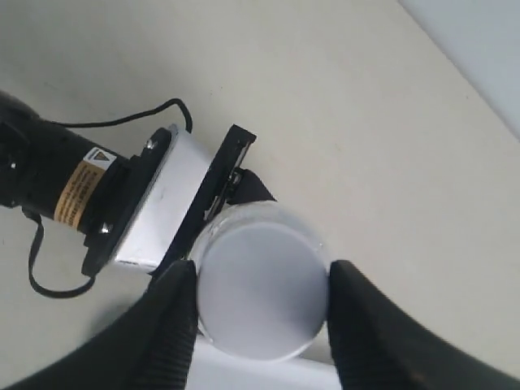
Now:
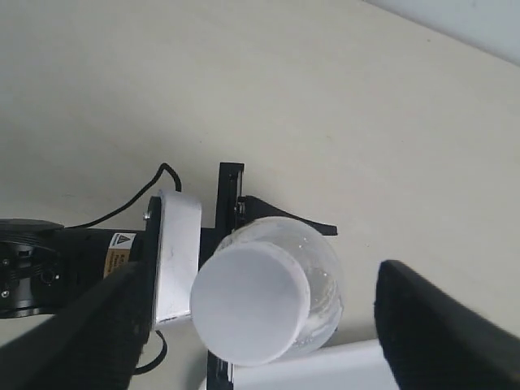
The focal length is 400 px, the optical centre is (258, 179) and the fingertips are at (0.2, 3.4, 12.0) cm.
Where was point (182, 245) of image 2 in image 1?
[176, 192]
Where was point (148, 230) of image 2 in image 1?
[141, 160]
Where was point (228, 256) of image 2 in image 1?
[258, 236]
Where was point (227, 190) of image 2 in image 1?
[228, 155]
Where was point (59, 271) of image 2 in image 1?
[19, 161]
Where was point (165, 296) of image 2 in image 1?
[136, 239]
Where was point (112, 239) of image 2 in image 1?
[90, 152]
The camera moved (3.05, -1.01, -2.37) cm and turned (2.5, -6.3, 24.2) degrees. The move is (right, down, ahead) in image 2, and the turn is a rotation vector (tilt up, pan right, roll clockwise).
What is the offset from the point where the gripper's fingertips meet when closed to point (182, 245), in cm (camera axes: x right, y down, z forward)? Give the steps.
Match in image 1: (176, 192)
Lens distortion: small
Corrected for the turn = (176, 192) rotated by (-2.5, 6.3, -24.2) degrees = (235, 232)
Shift in x = 235 - 182 = 53 px
Pixels from centre = 235 - 258 = -23 px
Depth = (focal length · move right - pixels from centre · move ahead) / shift = (400 · 3.05 - (-23) · (-2.37)) / 53 = (1220 - 54.51) / 53 = 1165.49 / 53 = 22.0 cm
Right of the camera = (x - centre x) · depth / focal length = (182 - 258) · 22.0 / 400 = -4.2 cm
Down from the camera = (y - centre y) · depth / focal length = (245 - 179) · 22.0 / 400 = 3.6 cm
From the fingertips = (right, down, depth) - fingertips = (-4.2, 3.6, 22.0) - (0.2, 3.4, 12.0) = (-4.4, 0.2, 10.0) cm
Would the fingertips close on that exact spot? no
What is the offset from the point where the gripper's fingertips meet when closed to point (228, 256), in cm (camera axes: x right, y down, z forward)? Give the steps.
Match in image 1: (258, 236)
Lens distortion: small
Corrected for the turn = (258, 236) rotated by (-2.5, 6.3, -24.2) degrees = (329, 240)
Shift in x = 329 - 228 = 101 px
Pixels from centre = 329 - 258 = 71 px
Depth = (focal length · move right - pixels from centre · move ahead) / shift = (400 · 3.05 - 71 · (-2.37)) / 101 = (1220 - (-168.27)) / 101 = 1388.27 / 101 = 13.7 cm
Right of the camera = (x - centre x) · depth / focal length = (228 - 258) · 13.7 / 400 = -1.0 cm
Down from the camera = (y - centre y) · depth / focal length = (256 - 179) · 13.7 / 400 = 2.6 cm
From the fingertips = (right, down, depth) - fingertips = (-1.0, 2.6, 13.7) - (0.2, 3.4, 12.0) = (-1.2, -0.8, 1.7) cm
Would the fingertips close on that exact spot? no
